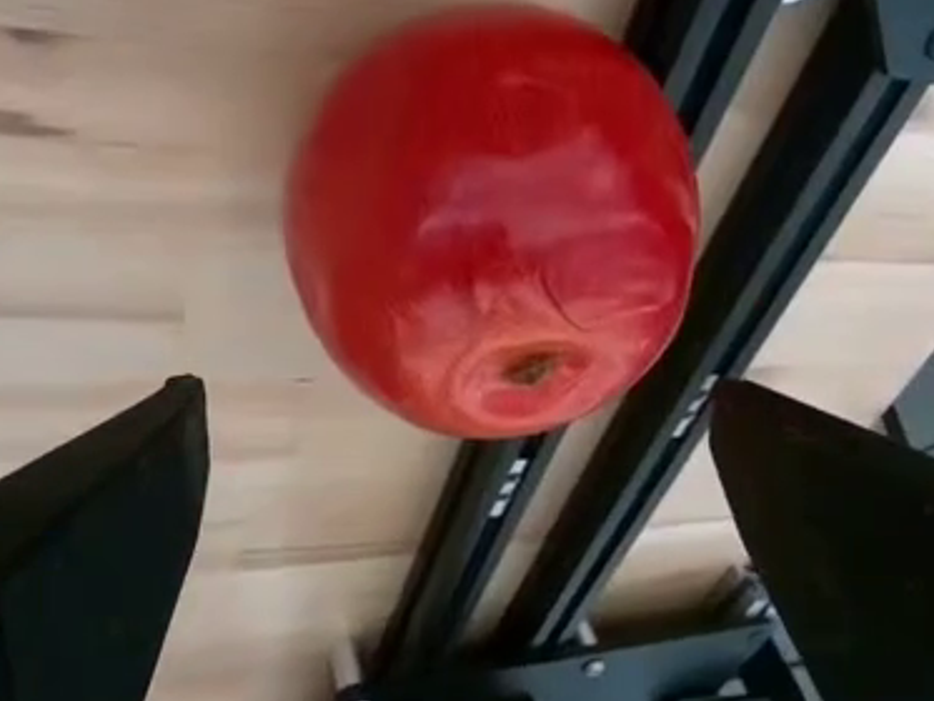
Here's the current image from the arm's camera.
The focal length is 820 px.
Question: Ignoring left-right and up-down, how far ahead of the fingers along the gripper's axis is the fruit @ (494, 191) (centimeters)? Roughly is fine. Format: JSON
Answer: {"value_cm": 3}

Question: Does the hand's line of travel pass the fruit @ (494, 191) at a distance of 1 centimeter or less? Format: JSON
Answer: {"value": false}

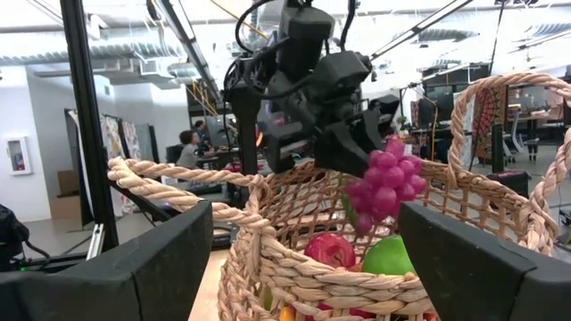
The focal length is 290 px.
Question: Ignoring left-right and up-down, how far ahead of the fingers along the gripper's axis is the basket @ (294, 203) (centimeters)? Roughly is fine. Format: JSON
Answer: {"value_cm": 26}

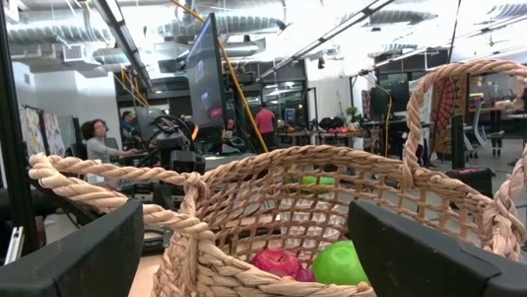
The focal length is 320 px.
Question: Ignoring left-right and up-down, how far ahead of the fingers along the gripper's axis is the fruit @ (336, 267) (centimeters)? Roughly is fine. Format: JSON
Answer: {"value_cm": 14}

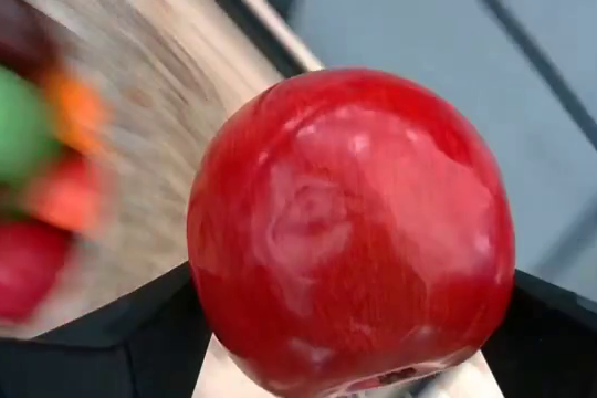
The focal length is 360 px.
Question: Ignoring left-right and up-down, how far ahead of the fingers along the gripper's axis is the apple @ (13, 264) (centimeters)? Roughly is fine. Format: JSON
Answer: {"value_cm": 13}

